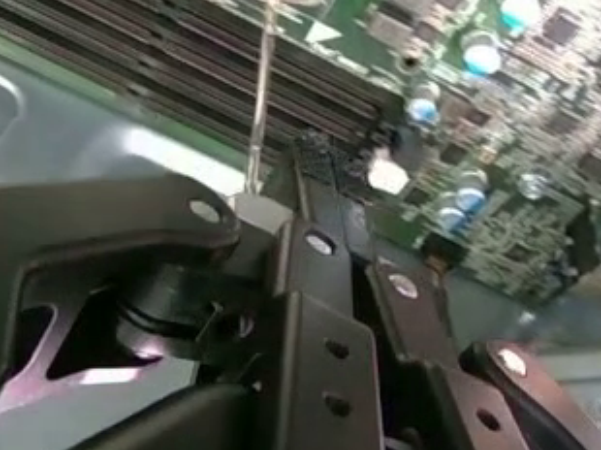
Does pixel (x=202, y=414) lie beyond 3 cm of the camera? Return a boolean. True
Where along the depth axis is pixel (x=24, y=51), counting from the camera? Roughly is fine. 21 cm
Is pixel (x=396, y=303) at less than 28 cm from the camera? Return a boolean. True
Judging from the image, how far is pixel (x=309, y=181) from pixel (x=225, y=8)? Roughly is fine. 7 cm
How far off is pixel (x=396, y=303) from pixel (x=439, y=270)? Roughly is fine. 12 cm
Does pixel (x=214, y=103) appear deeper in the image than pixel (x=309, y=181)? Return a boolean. True
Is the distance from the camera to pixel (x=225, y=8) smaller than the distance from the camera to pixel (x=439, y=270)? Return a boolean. True
